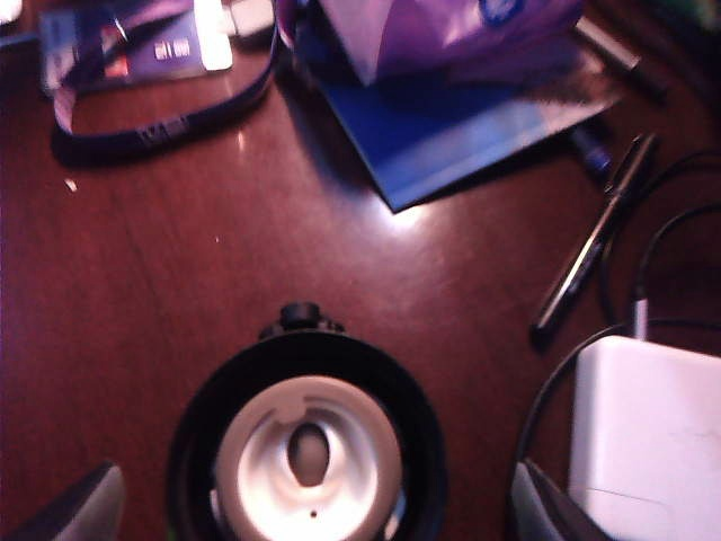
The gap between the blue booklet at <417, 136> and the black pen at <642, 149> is 2.3cm.
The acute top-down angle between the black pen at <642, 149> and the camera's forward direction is 29 deg.
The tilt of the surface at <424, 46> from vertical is 4 deg.
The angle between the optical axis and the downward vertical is 24 deg.
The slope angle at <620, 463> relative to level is 3 deg.
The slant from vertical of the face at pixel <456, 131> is 82 deg.
